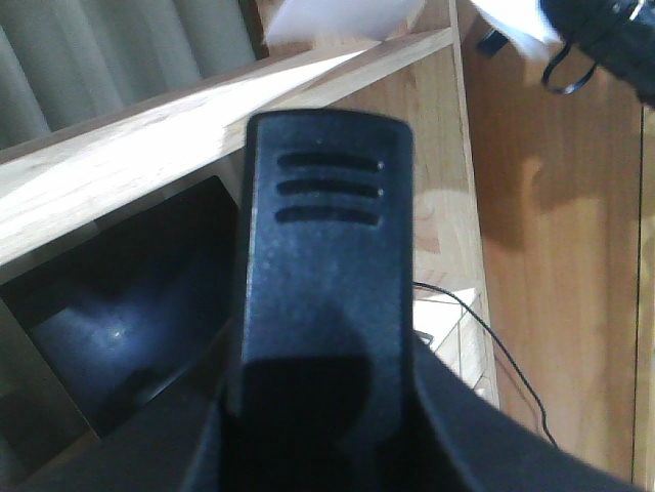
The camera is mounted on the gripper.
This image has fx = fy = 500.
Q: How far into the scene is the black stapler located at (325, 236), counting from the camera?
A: about 0.081 meters
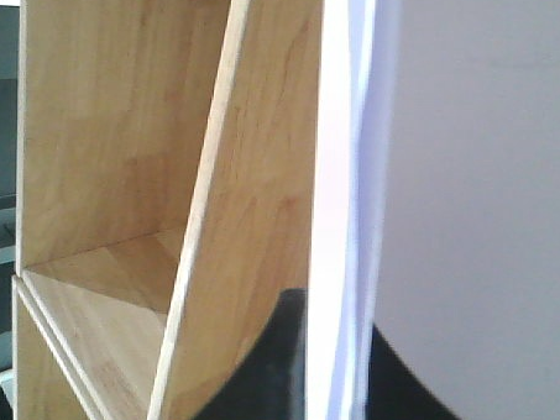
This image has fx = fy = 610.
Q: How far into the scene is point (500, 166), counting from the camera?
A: about 0.275 meters
